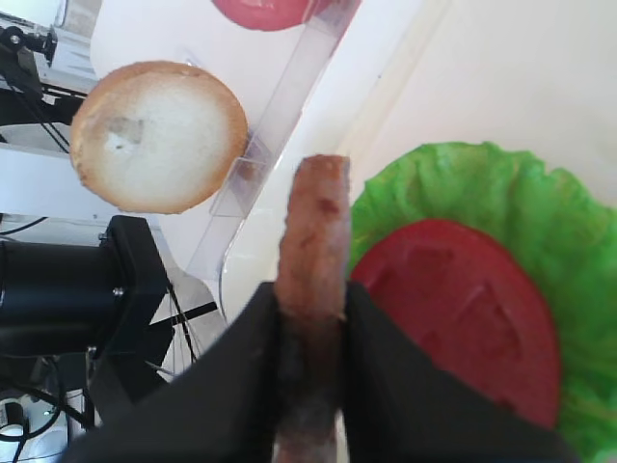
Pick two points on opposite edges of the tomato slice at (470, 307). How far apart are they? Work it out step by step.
Physical size ≈ 7.1 cm
Endpoints: (395, 231), (560, 398)
Size in pixels = √((560 - 395)² + (398 - 231)²) = 235 px
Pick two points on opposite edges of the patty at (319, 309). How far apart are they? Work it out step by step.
Physical size ≈ 1.5 cm
Endpoints: (278, 307), (345, 311)
Size in pixels = √((345 - 278)² + (311 - 307)²) = 67 px
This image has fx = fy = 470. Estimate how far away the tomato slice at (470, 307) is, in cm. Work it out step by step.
Distance = focal length · physical size / size in pixels = 470 · 7.1 / 235 = 14.2 cm
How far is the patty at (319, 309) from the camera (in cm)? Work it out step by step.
Distance = focal length · physical size / size in pixels = 470 · 1.5 / 67 = 10.5 cm
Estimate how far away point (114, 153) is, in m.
0.256
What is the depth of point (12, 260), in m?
0.369
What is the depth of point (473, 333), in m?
0.141
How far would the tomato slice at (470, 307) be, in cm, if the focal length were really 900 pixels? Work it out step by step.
Distance = focal length · physical size / size in pixels = 900 · 7.1 / 235 = 27.2 cm
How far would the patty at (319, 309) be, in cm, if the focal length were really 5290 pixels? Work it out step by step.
Distance = focal length · physical size / size in pixels = 5290 · 1.5 / 67 = 118.4 cm
